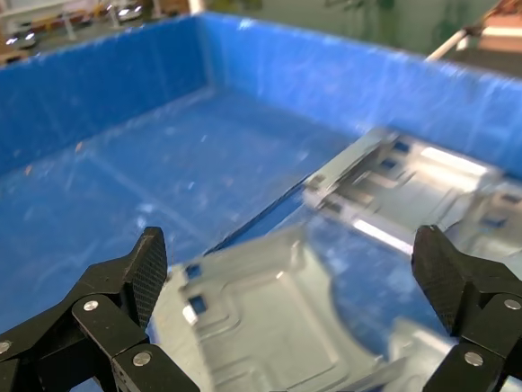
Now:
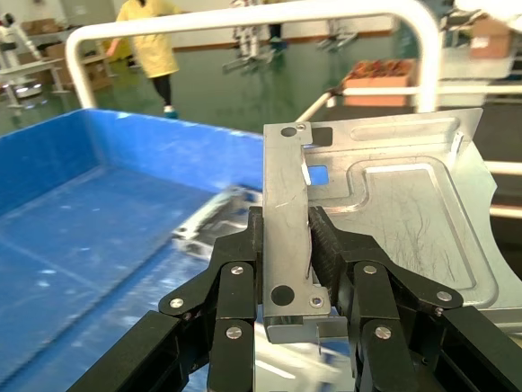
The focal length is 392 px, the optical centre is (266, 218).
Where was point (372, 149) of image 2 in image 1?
out of view
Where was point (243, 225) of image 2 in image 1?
[392, 182]
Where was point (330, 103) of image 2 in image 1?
[461, 45]
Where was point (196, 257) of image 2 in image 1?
[329, 218]
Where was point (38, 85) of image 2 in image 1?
[138, 8]
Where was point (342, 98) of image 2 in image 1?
[479, 39]
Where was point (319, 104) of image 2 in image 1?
[449, 45]
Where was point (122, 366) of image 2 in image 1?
on the gripper
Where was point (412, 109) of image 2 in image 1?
out of view
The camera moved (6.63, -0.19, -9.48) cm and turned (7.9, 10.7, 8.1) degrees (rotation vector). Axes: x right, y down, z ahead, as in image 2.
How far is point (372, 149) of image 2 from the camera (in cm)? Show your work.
Match in image 1: out of view, so can't triangulate
Depth by eye ≈ 22.2 cm
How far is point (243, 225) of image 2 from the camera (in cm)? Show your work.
Match in image 1: (392, 182)
Lens distortion: small
With the camera's turn undone = (392, 182) rotated by (-7.9, -10.7, -8.1) degrees = (312, 225)
Shift in x = 312 - 243 = 69 px
Pixels from centre = 312 - 266 = 46 px
Depth = (focal length · move right - pixels from centre · move ahead) / shift = (392 · 6.63 - 46 · (-9.48)) / 69 = (2598.96 - (-436.08)) / 69 = 3035.04 / 69 = 44.0 cm
